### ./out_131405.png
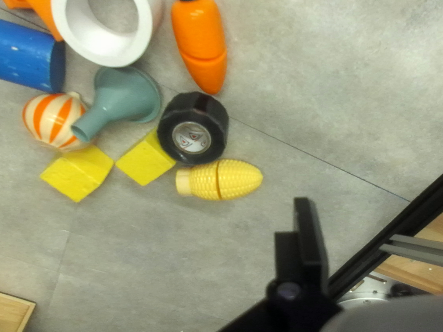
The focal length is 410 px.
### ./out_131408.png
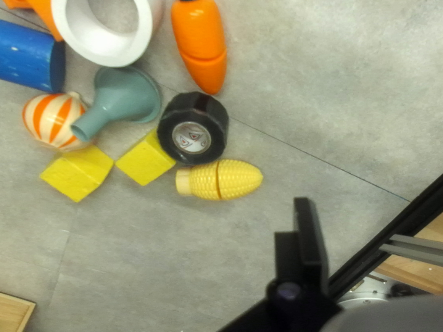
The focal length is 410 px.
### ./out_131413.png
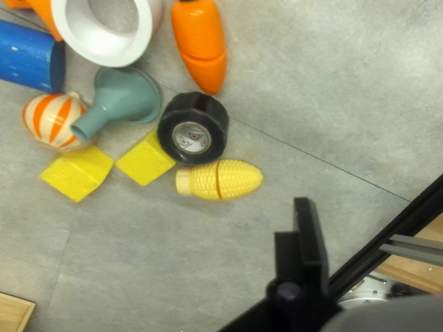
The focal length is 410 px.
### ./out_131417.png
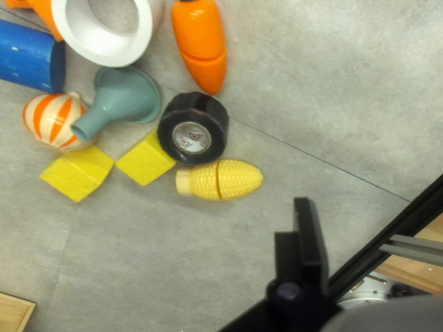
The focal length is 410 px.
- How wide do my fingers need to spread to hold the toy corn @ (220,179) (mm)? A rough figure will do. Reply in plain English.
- The toy corn @ (220,179) is approximately 36 millimetres in width.
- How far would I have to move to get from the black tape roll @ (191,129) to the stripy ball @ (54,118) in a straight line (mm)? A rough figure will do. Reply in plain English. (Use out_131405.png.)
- The segment joining the black tape roll @ (191,129) and the stripy ball @ (54,118) has a length of 101 millimetres.
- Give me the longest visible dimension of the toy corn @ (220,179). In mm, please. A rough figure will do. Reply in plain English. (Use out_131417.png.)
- The longest visible dimension of the toy corn @ (220,179) is 79 millimetres.
